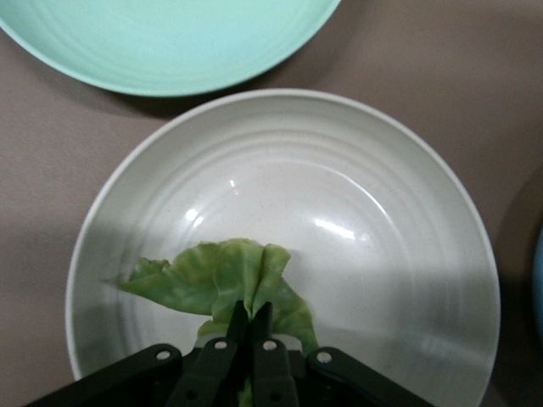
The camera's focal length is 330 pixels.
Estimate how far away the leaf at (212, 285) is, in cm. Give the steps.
Real size ≈ 8.5 cm
Endpoints: (131, 272), (305, 301)
Apparent size = √((305 − 131)² + (301 − 272)²) = 176 px
Depth = focal length × real size / apparent size = 330 × 8.5 / 176 = 15.9 cm
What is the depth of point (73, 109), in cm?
17.5
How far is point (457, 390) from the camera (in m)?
0.15
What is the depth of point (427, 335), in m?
0.16
